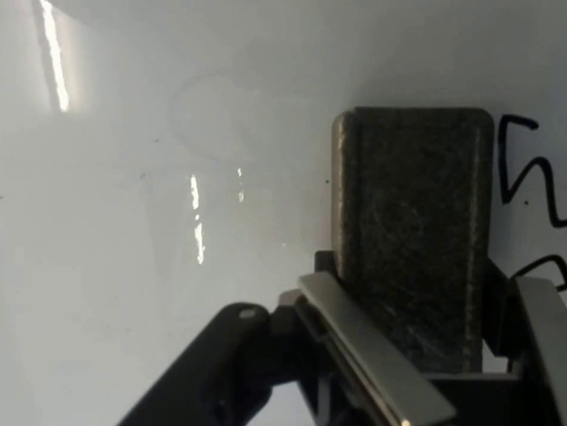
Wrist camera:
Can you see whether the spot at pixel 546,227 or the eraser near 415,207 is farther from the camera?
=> the spot at pixel 546,227
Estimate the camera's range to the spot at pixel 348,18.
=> 157 millimetres
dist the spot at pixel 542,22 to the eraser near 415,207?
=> 87 millimetres
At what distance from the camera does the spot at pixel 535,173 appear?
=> 164 millimetres
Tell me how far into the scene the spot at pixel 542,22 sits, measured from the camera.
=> 152 millimetres
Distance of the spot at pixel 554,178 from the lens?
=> 164 millimetres
